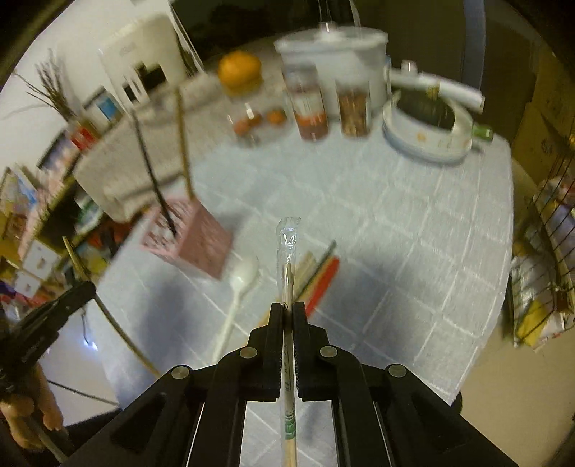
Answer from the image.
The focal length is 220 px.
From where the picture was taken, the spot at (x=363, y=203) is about 0.294 m away.
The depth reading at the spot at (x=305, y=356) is 0.071 m.
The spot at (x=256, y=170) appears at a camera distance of 0.379 m.
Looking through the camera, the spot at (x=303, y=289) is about 0.258 m away.
